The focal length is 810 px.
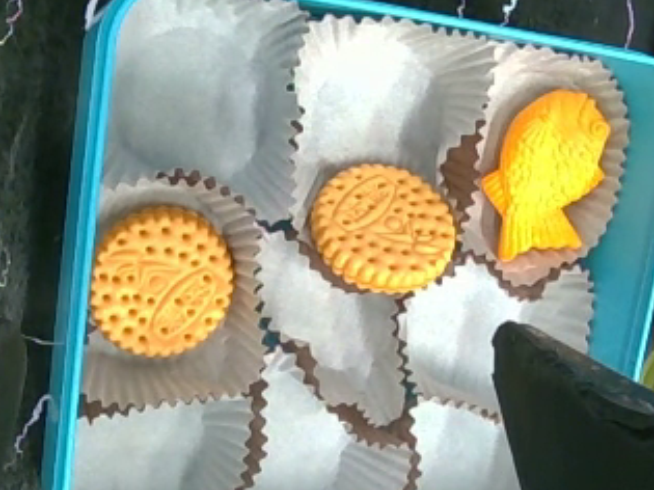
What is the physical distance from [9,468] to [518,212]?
195 millimetres

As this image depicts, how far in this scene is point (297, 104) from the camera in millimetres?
243

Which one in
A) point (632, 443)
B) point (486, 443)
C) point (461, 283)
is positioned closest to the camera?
point (632, 443)

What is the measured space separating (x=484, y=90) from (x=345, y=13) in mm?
52

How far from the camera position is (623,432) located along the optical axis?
10.1cm

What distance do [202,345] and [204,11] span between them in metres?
0.11

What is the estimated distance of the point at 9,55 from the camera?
238mm

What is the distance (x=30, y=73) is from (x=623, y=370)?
0.710ft

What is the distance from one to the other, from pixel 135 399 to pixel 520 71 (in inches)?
6.71

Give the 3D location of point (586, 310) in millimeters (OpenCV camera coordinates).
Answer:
(92, 23, 295)

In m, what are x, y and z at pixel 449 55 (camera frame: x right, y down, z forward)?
(0.040, -0.062, 0.268)

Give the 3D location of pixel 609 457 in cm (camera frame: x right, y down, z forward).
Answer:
(3.6, 2.7, 10.5)

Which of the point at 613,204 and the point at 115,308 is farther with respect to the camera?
the point at 613,204

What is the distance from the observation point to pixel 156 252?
0.822 ft

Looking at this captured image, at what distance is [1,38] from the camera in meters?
0.24

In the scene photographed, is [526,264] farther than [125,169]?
Yes

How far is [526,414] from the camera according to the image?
0.448ft

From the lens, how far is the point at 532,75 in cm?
28.9

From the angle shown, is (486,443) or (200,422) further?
(486,443)

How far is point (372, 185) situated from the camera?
269 mm

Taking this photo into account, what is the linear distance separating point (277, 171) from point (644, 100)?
0.13 metres

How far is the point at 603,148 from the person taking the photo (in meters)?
0.29

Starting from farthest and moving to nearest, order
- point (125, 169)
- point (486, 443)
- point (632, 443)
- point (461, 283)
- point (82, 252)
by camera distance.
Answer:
point (486, 443)
point (461, 283)
point (125, 169)
point (82, 252)
point (632, 443)
